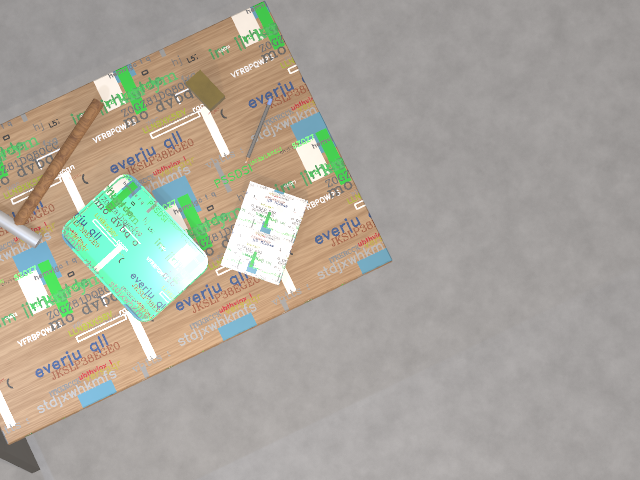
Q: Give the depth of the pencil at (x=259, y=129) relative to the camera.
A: ~488 cm
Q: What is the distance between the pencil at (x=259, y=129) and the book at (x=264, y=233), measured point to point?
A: ~21 cm
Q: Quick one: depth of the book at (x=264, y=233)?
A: ~484 cm
